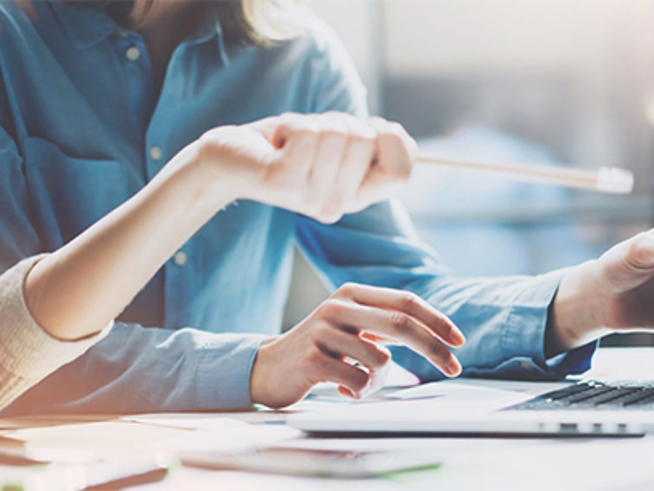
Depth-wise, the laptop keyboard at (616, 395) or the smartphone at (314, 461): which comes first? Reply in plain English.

Checking the laptop keyboard at (616, 395) against the smartphone at (314, 461), the one with less depth is the smartphone.

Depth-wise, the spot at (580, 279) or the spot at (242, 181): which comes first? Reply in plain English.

Checking the spot at (580, 279) against the spot at (242, 181), the one with less depth is the spot at (242, 181).

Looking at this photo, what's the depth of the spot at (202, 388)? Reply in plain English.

The spot at (202, 388) is at a depth of 79.2cm.

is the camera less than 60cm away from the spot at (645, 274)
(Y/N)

N

